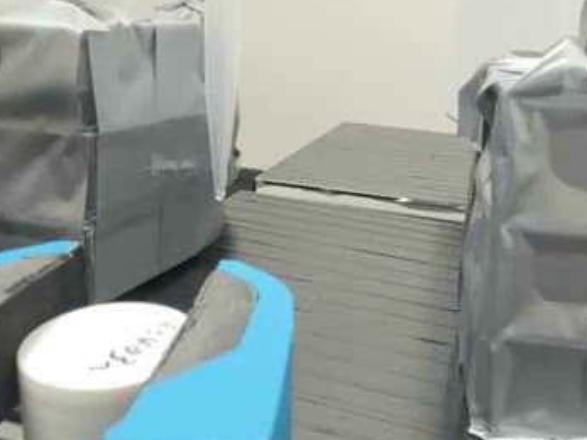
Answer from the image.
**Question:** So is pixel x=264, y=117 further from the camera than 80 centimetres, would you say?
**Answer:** Yes

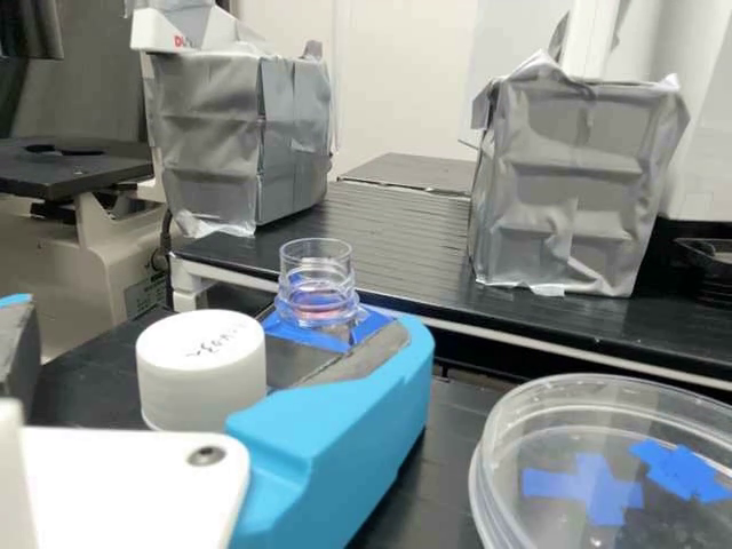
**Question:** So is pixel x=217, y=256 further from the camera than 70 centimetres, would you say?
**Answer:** No

